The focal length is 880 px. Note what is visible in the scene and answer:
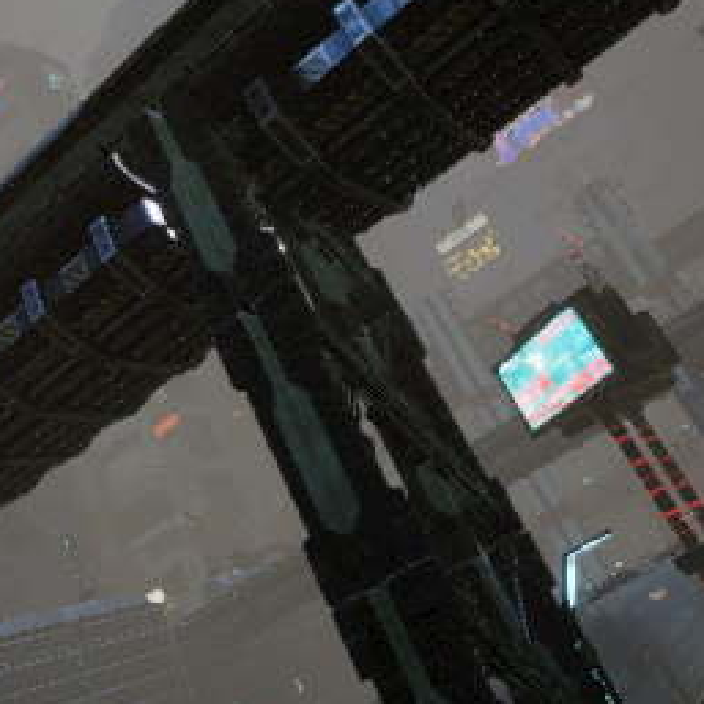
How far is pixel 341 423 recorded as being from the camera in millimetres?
8660

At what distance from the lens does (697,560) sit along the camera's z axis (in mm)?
15412

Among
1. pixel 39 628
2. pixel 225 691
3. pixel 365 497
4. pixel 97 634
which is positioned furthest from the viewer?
pixel 225 691

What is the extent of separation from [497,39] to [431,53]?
69 cm

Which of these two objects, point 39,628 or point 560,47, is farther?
point 39,628

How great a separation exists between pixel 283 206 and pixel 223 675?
40.3m

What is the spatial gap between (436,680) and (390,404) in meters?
2.81

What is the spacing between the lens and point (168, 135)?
33.5 ft

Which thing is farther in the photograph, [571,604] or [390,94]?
[571,604]

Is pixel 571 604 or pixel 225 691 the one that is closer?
pixel 571 604

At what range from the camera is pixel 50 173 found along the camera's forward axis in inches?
414

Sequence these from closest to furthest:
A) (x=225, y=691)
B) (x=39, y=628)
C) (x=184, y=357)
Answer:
(x=184, y=357) < (x=39, y=628) < (x=225, y=691)

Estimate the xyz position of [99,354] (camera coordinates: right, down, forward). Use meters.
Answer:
(-3.29, -0.03, 11.17)

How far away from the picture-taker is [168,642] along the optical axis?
4426cm

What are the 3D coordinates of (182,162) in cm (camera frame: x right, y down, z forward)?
(-206, -230, 1011)

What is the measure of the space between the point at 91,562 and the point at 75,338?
167ft

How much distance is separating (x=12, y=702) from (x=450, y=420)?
31348 millimetres

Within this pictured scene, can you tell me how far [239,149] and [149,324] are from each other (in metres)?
2.94

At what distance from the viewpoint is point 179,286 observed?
35.0 feet

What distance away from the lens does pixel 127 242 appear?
10209 millimetres

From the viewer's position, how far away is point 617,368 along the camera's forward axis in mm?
15206

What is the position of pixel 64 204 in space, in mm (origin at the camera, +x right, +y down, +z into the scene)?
(-3596, -1870, 10434)

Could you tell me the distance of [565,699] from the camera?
9077mm
